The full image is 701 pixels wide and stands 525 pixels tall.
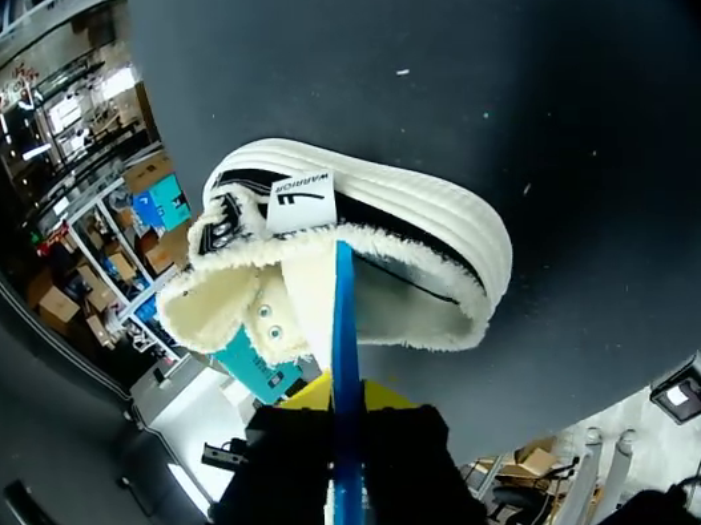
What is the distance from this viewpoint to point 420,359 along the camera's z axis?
10.06 inches

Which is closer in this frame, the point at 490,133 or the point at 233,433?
the point at 490,133

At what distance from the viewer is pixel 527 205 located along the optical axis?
107 mm

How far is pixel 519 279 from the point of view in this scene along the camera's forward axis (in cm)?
13.2

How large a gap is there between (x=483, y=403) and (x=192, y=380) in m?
4.046

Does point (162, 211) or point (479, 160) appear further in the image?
point (162, 211)

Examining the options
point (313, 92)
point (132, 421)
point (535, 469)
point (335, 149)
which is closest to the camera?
point (313, 92)

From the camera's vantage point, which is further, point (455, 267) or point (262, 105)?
point (262, 105)

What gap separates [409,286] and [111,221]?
2.844 m

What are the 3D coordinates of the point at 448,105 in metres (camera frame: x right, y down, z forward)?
(0.043, -0.069, 0.103)

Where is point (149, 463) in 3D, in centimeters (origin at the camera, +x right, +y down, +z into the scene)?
(-271.5, 269.0, 228.9)

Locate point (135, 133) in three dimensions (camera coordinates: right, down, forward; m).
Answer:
(-1.951, -1.214, 1.787)

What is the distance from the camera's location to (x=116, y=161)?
178.8 centimetres

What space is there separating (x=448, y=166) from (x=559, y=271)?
7.7 cm

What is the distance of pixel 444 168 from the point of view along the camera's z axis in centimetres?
12.5

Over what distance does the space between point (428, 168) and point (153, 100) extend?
46.0 centimetres

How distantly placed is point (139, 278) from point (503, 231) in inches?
128.55

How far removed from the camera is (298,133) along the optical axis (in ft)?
0.575

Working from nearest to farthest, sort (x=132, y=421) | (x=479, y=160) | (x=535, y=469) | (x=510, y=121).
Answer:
1. (x=510, y=121)
2. (x=479, y=160)
3. (x=535, y=469)
4. (x=132, y=421)

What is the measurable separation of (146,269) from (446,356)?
3.174 m

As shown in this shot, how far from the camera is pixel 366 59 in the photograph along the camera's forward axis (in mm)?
110

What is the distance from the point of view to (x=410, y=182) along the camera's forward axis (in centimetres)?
12.8

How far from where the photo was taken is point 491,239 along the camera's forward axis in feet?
0.361
